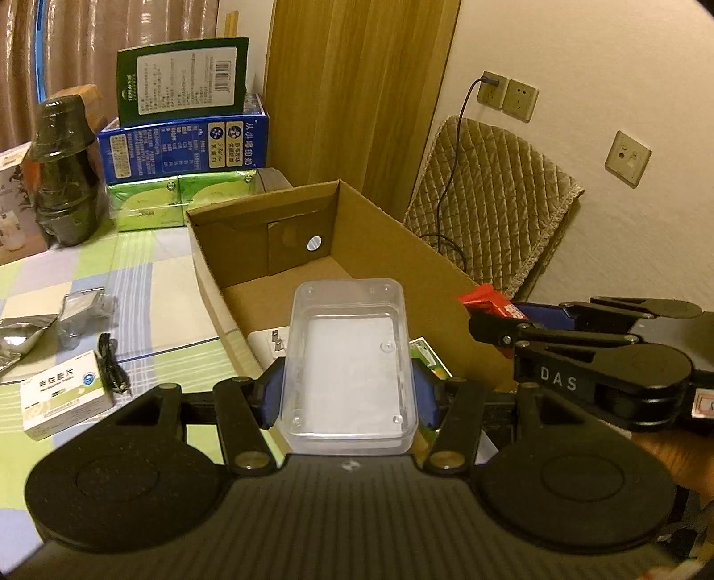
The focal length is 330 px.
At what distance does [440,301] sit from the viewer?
35.2 cm

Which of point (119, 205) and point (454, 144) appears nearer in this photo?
point (119, 205)

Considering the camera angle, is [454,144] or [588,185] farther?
[454,144]

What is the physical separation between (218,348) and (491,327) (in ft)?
0.98

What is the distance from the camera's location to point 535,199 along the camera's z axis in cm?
60.8

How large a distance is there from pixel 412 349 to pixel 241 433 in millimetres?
306

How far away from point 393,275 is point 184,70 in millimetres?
416

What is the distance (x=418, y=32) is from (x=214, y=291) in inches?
32.00

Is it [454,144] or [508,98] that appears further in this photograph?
[454,144]

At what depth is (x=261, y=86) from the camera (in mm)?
611

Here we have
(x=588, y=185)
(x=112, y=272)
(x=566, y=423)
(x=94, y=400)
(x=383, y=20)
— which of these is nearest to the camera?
(x=566, y=423)

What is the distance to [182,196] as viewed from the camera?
0.48 metres

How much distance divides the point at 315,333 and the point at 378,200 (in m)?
0.89

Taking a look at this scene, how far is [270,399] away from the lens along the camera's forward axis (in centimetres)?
11.0

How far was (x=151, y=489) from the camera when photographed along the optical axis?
4.5 centimetres

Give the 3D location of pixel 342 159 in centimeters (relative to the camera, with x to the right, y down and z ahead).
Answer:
(-2.0, -32.4, 82.4)

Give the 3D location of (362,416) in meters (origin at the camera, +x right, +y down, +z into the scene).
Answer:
(0.005, 0.050, 0.120)

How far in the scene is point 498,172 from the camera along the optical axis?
681 millimetres

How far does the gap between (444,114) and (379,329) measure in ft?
2.92

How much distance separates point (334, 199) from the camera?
44.6 centimetres

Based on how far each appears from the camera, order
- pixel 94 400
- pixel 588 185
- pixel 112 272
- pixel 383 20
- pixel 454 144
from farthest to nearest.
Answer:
pixel 454 144
pixel 383 20
pixel 588 185
pixel 112 272
pixel 94 400

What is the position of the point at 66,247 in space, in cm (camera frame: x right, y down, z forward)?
(-50.1, -6.4, 42.8)

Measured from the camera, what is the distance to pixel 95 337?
0.33 metres
